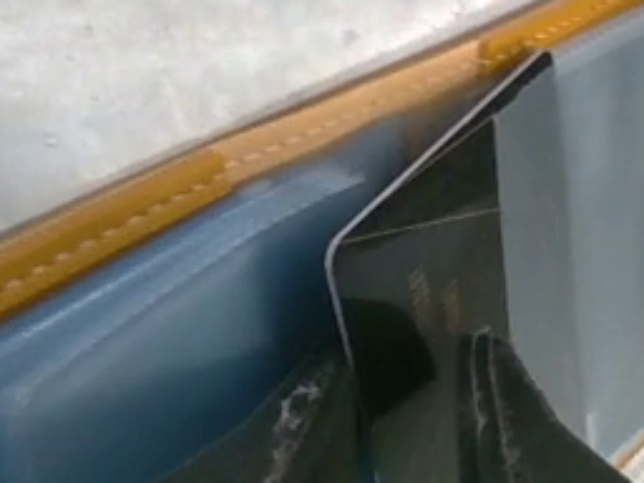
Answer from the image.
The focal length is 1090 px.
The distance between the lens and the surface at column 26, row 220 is 0.120m.
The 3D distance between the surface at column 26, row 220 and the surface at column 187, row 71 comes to 0.024m.
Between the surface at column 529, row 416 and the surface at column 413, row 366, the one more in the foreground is the surface at column 529, row 416.
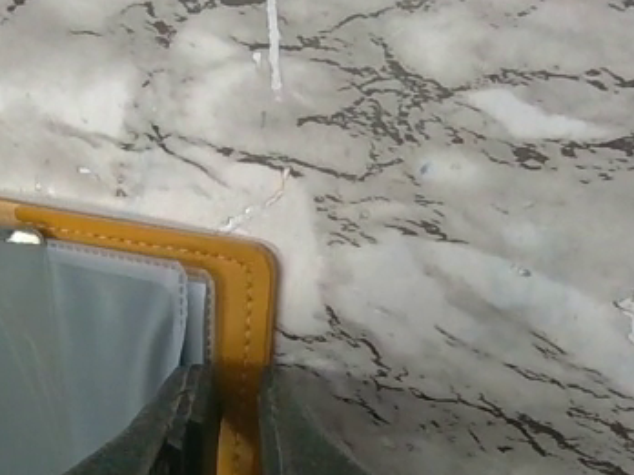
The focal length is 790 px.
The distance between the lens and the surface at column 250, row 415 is 0.150m.
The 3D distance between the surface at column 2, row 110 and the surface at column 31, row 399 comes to 0.062m.
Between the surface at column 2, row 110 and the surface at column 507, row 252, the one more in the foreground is the surface at column 507, row 252.
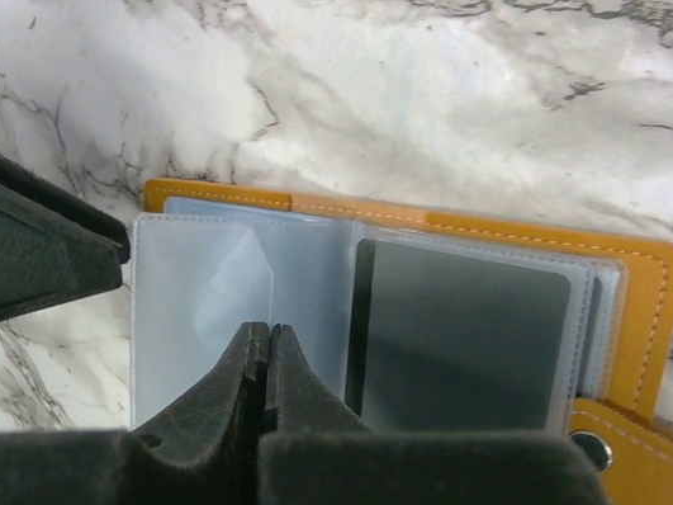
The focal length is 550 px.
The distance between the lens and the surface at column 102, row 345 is 0.229m.
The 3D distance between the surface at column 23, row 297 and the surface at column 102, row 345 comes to 0.095m.
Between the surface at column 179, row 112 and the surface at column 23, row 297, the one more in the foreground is the surface at column 23, row 297.
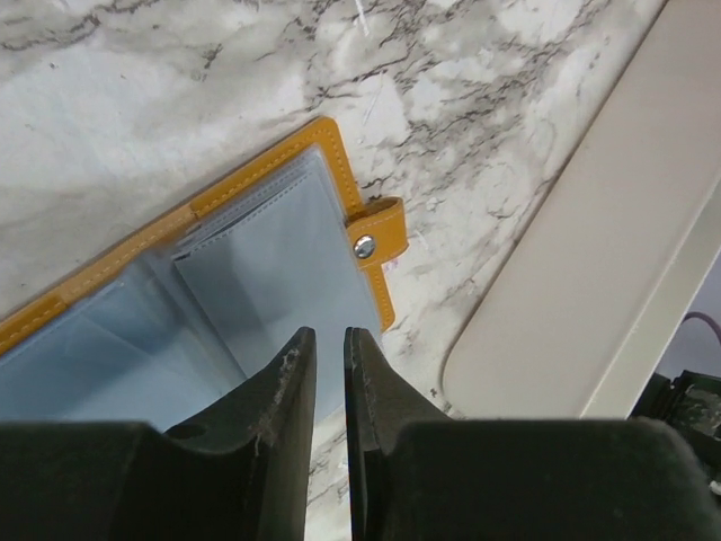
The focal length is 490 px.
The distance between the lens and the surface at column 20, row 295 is 0.123m.
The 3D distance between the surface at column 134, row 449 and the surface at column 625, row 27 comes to 0.354m.
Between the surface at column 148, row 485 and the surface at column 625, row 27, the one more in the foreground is the surface at column 148, row 485.
